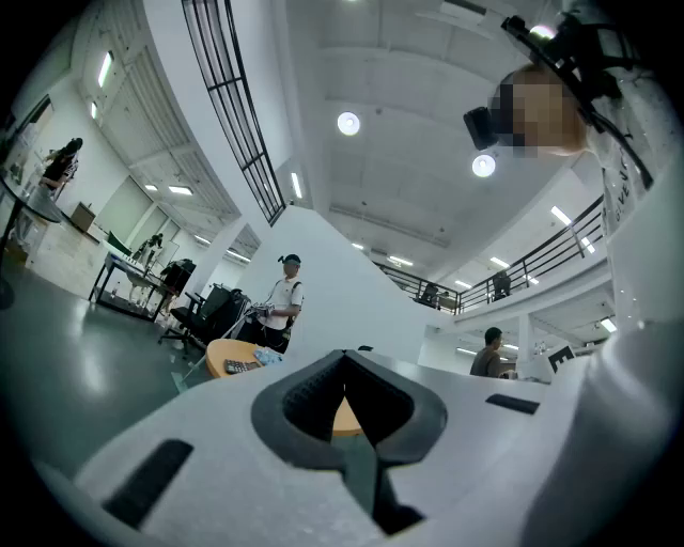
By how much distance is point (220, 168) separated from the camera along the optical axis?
5.951ft

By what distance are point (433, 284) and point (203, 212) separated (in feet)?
22.761

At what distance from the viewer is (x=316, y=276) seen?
3098 millimetres

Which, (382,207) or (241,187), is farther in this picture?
(382,207)

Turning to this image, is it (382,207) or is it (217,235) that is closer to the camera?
(217,235)

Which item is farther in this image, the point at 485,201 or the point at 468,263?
the point at 468,263

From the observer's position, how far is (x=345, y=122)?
273.1 cm

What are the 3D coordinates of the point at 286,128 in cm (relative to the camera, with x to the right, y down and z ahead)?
(-130.8, -337.4, 292.7)

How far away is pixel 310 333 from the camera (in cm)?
266.4

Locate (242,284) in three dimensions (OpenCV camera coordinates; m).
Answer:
(-2.004, 0.251, 2.904)

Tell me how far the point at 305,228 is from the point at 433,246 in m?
5.328

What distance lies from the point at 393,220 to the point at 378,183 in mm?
1673

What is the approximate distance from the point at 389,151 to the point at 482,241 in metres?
4.190

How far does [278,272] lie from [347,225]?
496.2 cm

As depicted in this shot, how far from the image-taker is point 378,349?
2655 millimetres

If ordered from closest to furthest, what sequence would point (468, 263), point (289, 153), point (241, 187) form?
point (241, 187)
point (289, 153)
point (468, 263)

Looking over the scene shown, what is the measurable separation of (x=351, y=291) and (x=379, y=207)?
407.0cm

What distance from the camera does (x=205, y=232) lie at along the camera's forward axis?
4863 mm

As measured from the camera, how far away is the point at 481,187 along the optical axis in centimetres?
333.3

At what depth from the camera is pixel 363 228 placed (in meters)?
6.991

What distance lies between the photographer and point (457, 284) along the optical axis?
693.4 centimetres

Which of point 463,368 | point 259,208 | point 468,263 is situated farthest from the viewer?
point 468,263

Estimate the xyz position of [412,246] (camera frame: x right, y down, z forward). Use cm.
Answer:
(306.0, -114.9, 676.0)
